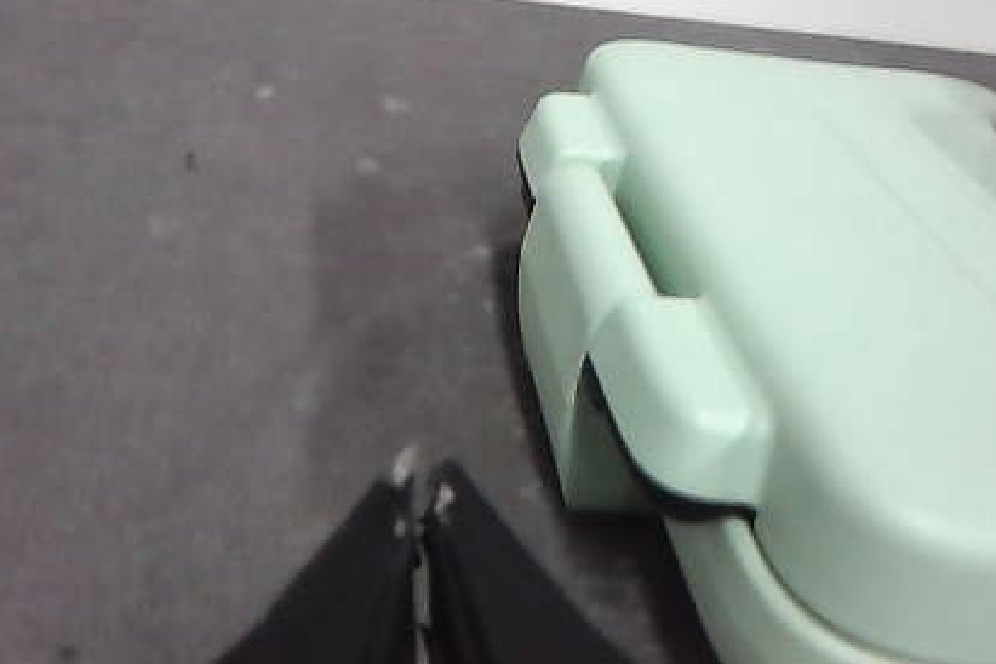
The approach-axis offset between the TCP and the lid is 5.2 inches.
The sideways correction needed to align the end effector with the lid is 4.9 inches to the right.
